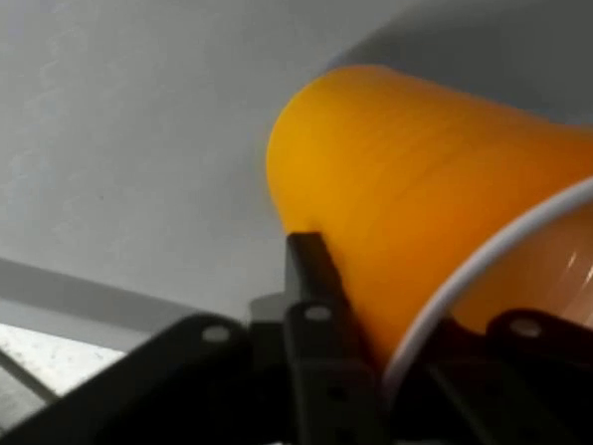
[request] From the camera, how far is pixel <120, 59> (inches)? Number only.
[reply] 9.5
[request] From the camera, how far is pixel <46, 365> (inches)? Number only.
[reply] 12.1
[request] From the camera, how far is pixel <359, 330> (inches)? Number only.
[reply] 5.1
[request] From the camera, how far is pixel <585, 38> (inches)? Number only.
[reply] 11.0
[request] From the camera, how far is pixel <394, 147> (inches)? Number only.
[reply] 6.2
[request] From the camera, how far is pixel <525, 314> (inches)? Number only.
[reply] 5.1
